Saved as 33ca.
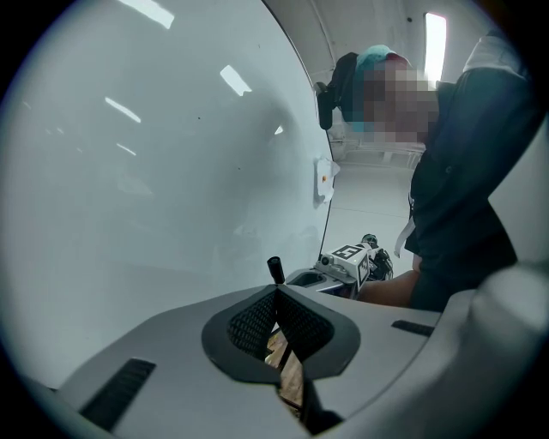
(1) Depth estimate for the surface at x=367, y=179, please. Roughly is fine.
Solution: 204 centimeters.
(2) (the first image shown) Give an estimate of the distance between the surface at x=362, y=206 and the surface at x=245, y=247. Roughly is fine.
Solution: 229 centimeters.
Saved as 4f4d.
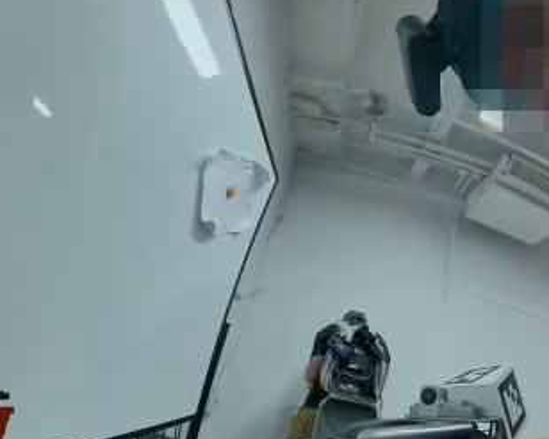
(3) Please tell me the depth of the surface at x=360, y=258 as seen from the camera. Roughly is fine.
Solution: 233 centimeters.
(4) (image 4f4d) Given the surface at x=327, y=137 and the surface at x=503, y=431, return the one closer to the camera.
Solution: The surface at x=503, y=431.
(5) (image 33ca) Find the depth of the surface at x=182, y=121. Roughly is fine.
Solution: 11 centimeters.
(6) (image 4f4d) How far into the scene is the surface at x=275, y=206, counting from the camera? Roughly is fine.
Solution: 260 centimeters.
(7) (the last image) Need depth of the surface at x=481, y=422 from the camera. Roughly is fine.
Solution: 13 centimeters.
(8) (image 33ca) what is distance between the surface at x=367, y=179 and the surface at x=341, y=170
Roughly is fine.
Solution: 54 centimeters.
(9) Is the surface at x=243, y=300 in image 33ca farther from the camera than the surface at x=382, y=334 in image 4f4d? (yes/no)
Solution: No.
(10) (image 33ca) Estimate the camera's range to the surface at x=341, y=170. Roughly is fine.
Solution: 234 centimeters.
